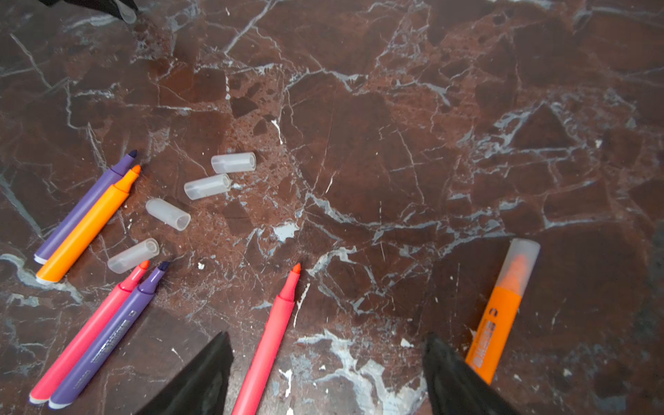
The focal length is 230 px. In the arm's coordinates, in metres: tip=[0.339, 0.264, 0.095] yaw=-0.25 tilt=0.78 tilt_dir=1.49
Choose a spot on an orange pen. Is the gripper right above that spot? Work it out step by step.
Orange pen: pixel (489, 340)
Going straight down, the gripper lands at: (339, 316)
Error right in the image ≈ 0.096 m
Error up in the image ≈ -0.012 m
Image right, in the arm's axes = (cos(yaw), sin(yaw)) = (cos(-0.25), sin(-0.25)) = (0.969, -0.247)
Image up, in the arm's axes = (-sin(yaw), cos(yaw)) = (0.247, 0.969)
Move = error right · image right + error up · image up = 0.096 · (0.969, -0.247) + (-0.012) · (0.247, 0.969) = (0.090, -0.035) m
Goal = tip + move = (0.339, 0.264) + (0.090, -0.035) = (0.429, 0.229) m
Length of the move = √(0.090² + (-0.035)²) = 0.097 m
Lined up (within 0.02 m)? 0.097 ≥ 0.02, so no
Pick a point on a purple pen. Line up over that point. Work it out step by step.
Purple pen: pixel (118, 170)
Going straight down, the gripper lands at: (339, 316)
Error right in the image ≈ -0.208 m
Error up in the image ≈ 0.120 m
Image right, in the arm's axes = (cos(yaw), sin(yaw)) = (cos(-0.25), sin(-0.25)) = (0.969, -0.247)
Image up, in the arm's axes = (-sin(yaw), cos(yaw)) = (0.247, 0.969)
Move = error right · image right + error up · image up = -0.208 · (0.969, -0.247) + 0.120 · (0.247, 0.969) = (-0.172, 0.168) m
Goal = tip + move = (0.339, 0.264) + (-0.172, 0.168) = (0.167, 0.432) m
Length of the move = √((-0.172)² + 0.168²) = 0.240 m
Already lined up (within 0.02 m)? 0.240 ≥ 0.02, so no
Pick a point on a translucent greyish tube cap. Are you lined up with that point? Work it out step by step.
Translucent greyish tube cap: pixel (174, 217)
Going straight down, the gripper lands at: (339, 316)
Error right in the image ≈ -0.141 m
Error up in the image ≈ 0.074 m
Image right, in the arm's axes = (cos(yaw), sin(yaw)) = (cos(-0.25), sin(-0.25)) = (0.969, -0.247)
Image up, in the arm's axes = (-sin(yaw), cos(yaw)) = (0.247, 0.969)
Move = error right · image right + error up · image up = -0.141 · (0.969, -0.247) + 0.074 · (0.247, 0.969) = (-0.118, 0.107) m
Goal = tip + move = (0.339, 0.264) + (-0.118, 0.107) = (0.221, 0.371) m
Length of the move = √((-0.118)² + 0.107²) = 0.159 m
Lined up (within 0.02 m)? 0.159 ≥ 0.02, so no
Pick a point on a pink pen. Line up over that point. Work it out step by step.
Pink pen: pixel (52, 379)
Going straight down, the gripper lands at: (339, 316)
Error right in the image ≈ -0.223 m
Error up in the image ≈ -0.045 m
Image right, in the arm's axes = (cos(yaw), sin(yaw)) = (cos(-0.25), sin(-0.25)) = (0.969, -0.247)
Image up, in the arm's axes = (-sin(yaw), cos(yaw)) = (0.247, 0.969)
Move = error right · image right + error up · image up = -0.223 · (0.969, -0.247) + (-0.045) · (0.247, 0.969) = (-0.227, 0.011) m
Goal = tip + move = (0.339, 0.264) + (-0.227, 0.011) = (0.112, 0.275) m
Length of the move = √((-0.227)² + 0.011²) = 0.227 m
Already lined up (within 0.02 m)? 0.227 ≥ 0.02, so no
